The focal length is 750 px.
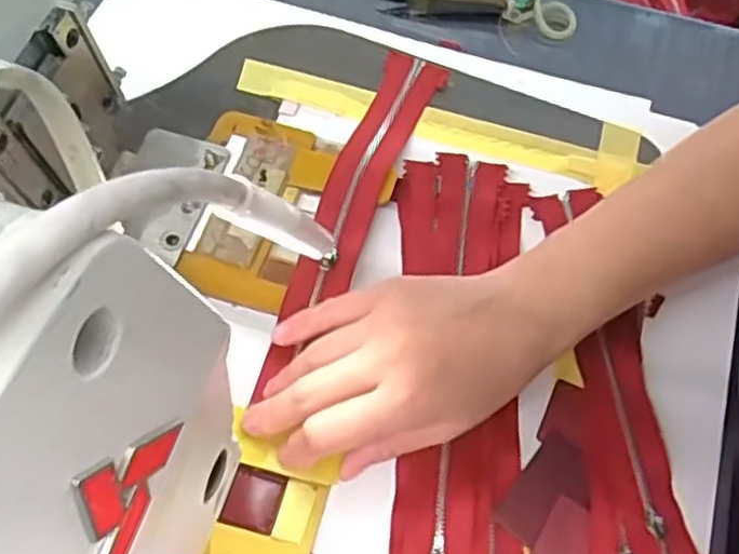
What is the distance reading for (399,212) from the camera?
43.7 centimetres

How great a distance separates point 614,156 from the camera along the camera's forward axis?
0.447 m

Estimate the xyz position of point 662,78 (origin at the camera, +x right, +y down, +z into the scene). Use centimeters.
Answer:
(19.6, -13.3, 47.7)

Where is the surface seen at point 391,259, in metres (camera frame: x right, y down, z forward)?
(0.014, -0.011, 0.427)

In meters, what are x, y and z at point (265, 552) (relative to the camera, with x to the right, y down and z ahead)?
(-0.046, 0.124, 0.366)

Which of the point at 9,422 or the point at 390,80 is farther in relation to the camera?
the point at 390,80

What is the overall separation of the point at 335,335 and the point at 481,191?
0.136 m

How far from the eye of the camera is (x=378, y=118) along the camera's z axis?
1.518 feet

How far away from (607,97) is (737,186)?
0.410 feet

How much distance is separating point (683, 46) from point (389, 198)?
0.238m

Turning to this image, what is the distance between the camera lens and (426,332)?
0.343m

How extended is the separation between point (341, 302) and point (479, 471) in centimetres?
10.5

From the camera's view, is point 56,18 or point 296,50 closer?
point 56,18

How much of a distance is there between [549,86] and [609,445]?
227 mm

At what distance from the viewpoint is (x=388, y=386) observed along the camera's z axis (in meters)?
0.332

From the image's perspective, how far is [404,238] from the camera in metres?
0.432

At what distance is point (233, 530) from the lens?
37.0 centimetres

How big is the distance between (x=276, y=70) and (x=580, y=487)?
308mm

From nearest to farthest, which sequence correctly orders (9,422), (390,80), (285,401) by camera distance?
(9,422) → (285,401) → (390,80)

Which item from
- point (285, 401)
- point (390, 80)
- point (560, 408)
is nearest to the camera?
point (285, 401)

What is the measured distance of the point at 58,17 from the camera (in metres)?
0.365

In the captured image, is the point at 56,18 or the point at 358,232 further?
the point at 358,232

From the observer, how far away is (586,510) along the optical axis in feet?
1.210
